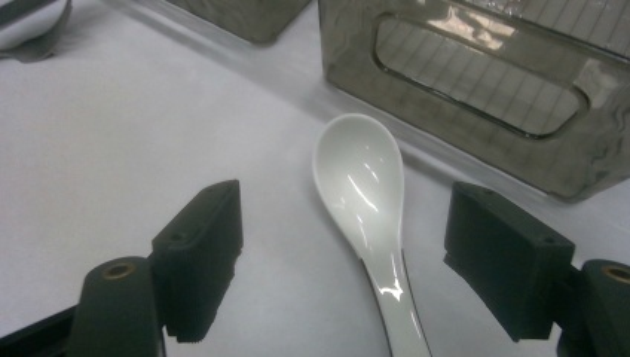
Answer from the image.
In this image, is the point at (495, 97) over 320 millimetres away from the camera? Answer: no
In this image, is the point at (572, 88) over 300 millimetres away from the camera? Answer: no
In this image, is the point at (540, 164) over 100 millimetres away from the camera? Answer: yes
In this image, is the point at (152, 107) over 88 millimetres away from the camera? Answer: yes
In this image, is the point at (357, 30) over 60 millimetres away from the camera? Answer: yes
In this image, is the point at (575, 98) over 200 millimetres away from the camera? Answer: no
